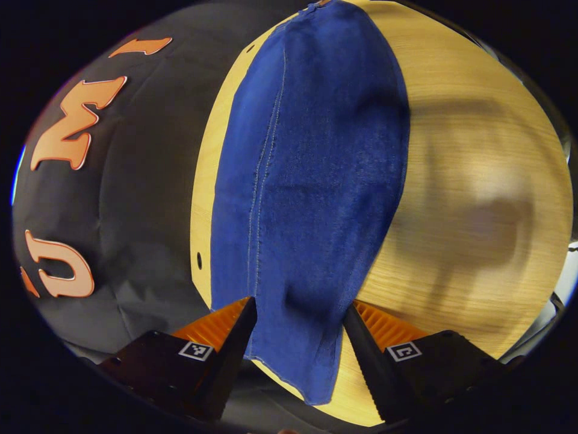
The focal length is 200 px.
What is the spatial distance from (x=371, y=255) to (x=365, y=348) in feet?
0.227

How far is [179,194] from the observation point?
1.775ft

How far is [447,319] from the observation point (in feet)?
0.236

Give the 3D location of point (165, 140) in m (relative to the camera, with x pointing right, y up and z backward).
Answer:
(-0.386, 0.269, -0.464)

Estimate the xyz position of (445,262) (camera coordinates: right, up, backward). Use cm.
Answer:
(9.0, -2.9, -8.1)

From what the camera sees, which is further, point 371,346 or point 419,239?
point 419,239

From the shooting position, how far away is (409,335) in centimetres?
6.9

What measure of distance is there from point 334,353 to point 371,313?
7.5 centimetres

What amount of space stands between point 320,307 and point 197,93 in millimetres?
764

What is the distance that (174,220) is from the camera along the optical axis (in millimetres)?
538

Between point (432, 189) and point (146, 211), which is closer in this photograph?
point (432, 189)

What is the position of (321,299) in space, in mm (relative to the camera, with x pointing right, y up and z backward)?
(27, -79, -146)

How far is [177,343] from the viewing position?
0.200ft

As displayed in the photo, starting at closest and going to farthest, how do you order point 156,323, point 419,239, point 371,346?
point 371,346, point 419,239, point 156,323

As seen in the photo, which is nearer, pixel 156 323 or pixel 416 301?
pixel 416 301

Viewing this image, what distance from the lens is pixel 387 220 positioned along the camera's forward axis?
11.2cm

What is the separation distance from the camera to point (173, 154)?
49.5cm

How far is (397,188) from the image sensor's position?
10.7 centimetres

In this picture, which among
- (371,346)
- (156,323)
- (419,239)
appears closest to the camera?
(371,346)

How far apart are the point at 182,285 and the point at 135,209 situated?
322mm

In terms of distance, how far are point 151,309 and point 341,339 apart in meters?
0.638

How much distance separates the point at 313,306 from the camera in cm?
15.2
